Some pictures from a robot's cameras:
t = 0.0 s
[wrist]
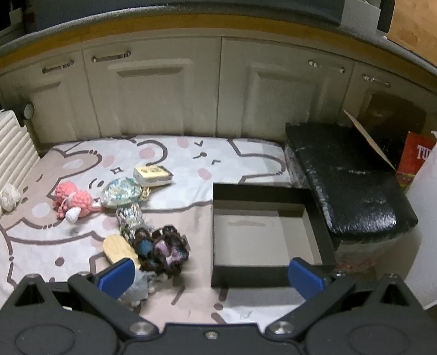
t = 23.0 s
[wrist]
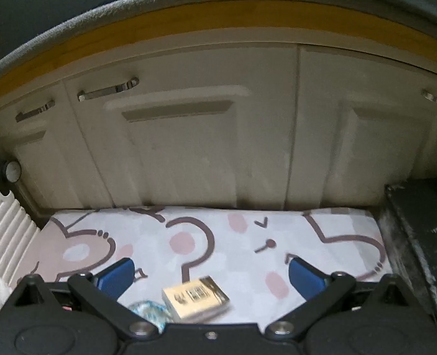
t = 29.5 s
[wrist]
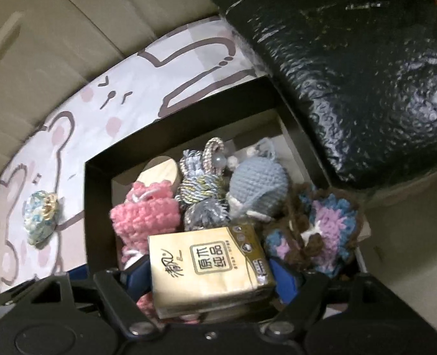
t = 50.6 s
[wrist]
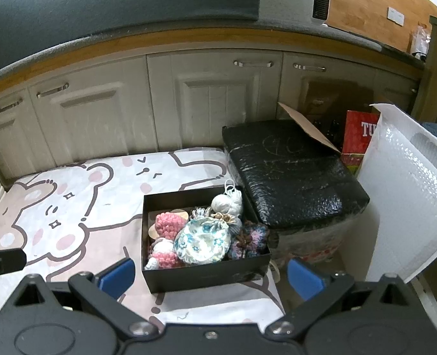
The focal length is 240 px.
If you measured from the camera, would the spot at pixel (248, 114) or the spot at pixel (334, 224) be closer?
The spot at pixel (334, 224).

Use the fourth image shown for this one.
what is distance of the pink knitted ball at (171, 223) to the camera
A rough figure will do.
38 cm.

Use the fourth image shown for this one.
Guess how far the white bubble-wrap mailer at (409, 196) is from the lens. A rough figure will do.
35 cm.

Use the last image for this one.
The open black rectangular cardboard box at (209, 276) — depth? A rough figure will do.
34 cm.

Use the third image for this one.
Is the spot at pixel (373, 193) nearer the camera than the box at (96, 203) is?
Yes.

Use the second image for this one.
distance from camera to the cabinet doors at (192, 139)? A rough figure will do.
36 cm.

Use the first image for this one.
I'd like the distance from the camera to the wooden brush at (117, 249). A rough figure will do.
36 cm.

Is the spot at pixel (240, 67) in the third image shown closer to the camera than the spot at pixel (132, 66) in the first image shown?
Yes.

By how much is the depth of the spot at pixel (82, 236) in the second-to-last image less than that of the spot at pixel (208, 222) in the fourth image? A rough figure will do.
12 cm.

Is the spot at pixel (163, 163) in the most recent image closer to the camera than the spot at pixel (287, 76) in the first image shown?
No.

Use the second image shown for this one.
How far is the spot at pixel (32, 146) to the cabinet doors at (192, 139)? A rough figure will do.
34 cm.

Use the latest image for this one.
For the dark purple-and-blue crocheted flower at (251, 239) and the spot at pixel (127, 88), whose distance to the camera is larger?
The spot at pixel (127, 88).

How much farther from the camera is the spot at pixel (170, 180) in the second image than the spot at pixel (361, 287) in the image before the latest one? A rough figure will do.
35 cm.

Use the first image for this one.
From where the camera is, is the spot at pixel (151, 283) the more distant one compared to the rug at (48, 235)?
No.

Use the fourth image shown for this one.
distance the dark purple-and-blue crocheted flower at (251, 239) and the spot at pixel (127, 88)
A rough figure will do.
47 cm.

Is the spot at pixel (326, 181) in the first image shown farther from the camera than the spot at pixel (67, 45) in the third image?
Yes.

